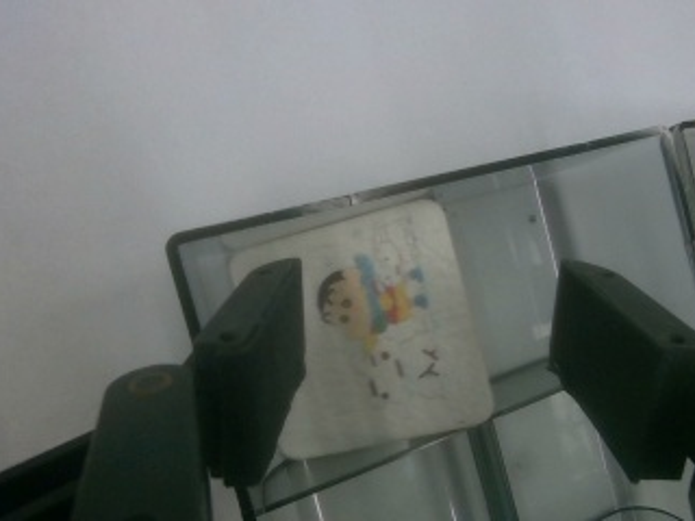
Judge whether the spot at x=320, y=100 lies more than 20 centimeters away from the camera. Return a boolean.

false

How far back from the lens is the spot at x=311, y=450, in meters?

0.117 meters

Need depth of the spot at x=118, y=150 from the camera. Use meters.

0.130 meters

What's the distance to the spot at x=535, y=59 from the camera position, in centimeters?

15.9 centimeters

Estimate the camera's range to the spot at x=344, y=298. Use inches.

4.6 inches

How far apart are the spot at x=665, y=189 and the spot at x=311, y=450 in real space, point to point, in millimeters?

119 millimeters

